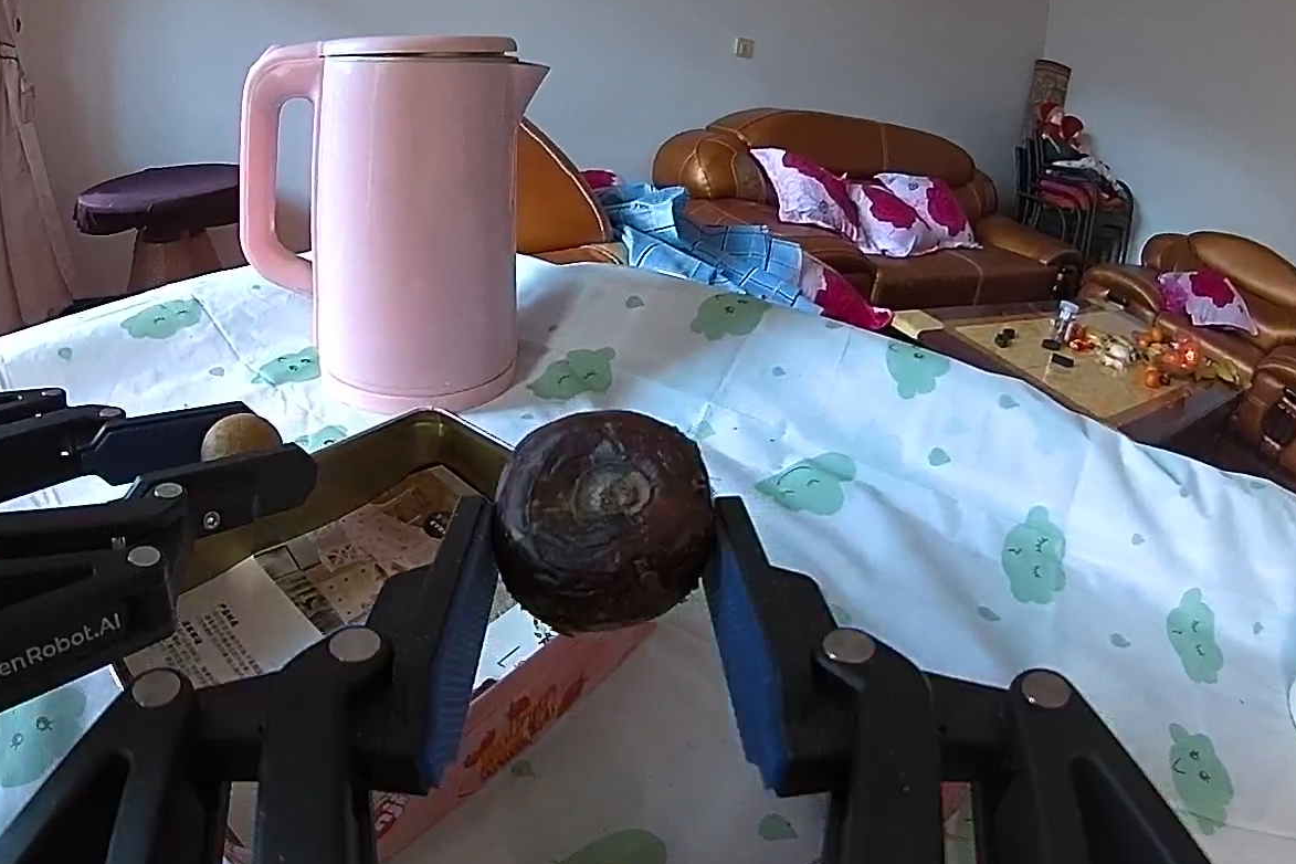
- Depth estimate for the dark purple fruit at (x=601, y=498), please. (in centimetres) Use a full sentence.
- The camera sees the dark purple fruit at (x=601, y=498) at a depth of 11 centimetres.
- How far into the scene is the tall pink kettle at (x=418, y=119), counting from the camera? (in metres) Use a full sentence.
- The tall pink kettle at (x=418, y=119) appears at a camera distance of 0.35 metres.
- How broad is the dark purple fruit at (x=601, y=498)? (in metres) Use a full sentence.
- The width across the dark purple fruit at (x=601, y=498) works out to 0.03 metres.
